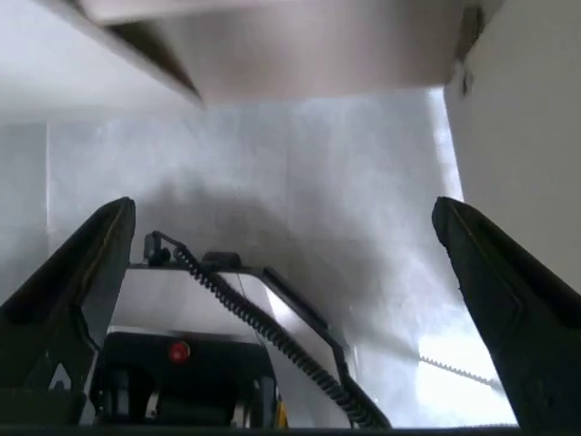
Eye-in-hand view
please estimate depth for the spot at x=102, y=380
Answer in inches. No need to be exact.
About 22 in.
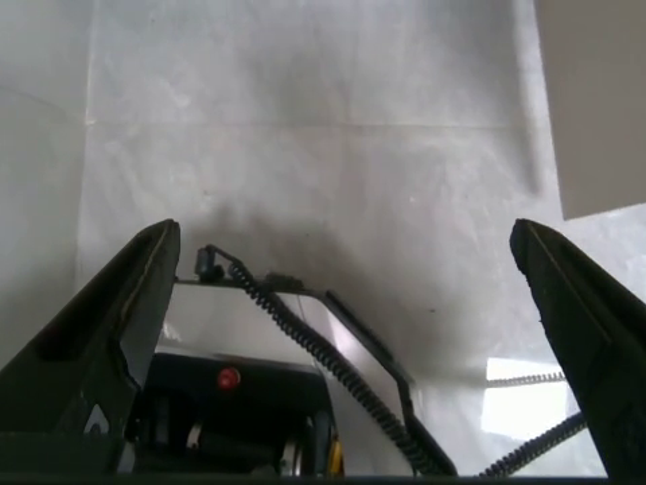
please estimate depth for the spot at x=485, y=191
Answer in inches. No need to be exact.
About 29 in.
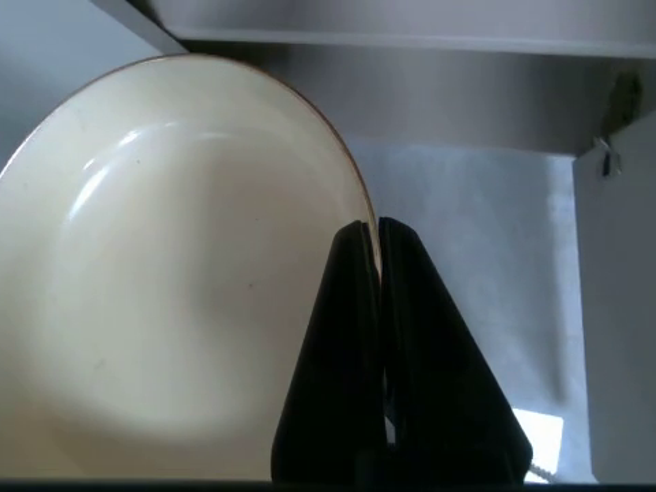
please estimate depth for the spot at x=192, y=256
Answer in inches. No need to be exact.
About 7 in.
